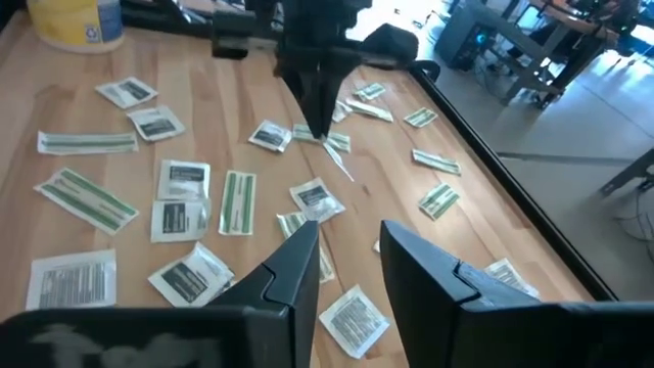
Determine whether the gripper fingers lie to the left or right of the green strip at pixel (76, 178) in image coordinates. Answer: right
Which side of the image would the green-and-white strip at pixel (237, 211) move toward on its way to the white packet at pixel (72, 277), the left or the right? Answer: left
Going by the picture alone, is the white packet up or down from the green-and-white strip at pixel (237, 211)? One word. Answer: down
